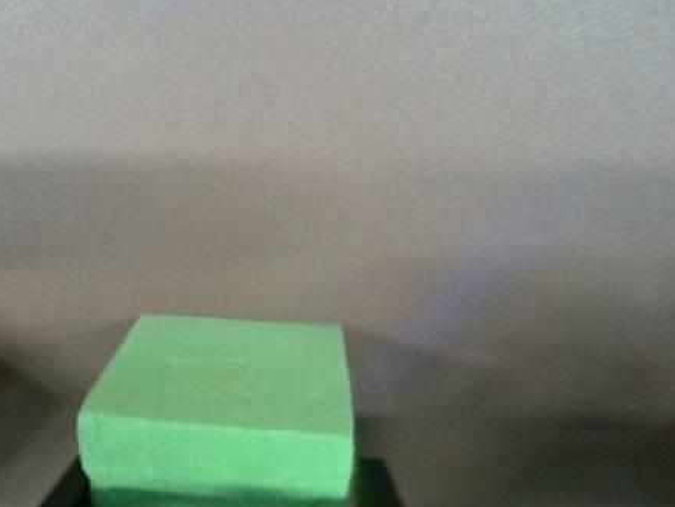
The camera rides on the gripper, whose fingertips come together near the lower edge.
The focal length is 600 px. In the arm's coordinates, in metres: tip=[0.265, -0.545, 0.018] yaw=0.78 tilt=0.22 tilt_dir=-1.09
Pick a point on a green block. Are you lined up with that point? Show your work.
Green block: pixel (218, 472)
Going straight down, the gripper lands at: (230, 502)
Gap right in the image ≈ 0.002 m
Gap up in the image ≈ 0.029 m
Image right, in the arm's axes = (cos(yaw), sin(yaw)) = (cos(0.78), sin(0.78)) = (0.711, 0.703)
Image up, in the arm's axes = (-sin(yaw), cos(yaw)) = (-0.703, 0.711)
Move = gap right × image right + gap up × image up = 0.002 × (0.711, 0.703) + 0.029 × (-0.703, 0.711) = (-0.019, 0.022) m
New position = tip + move = (0.265, -0.545) + (-0.019, 0.022) = (0.246, -0.523) m
Length of the move = √((-0.019)² + 0.022²) = 0.029 m
Lined up (within 0.02 m)? 0.029 ≥ 0.02, so no
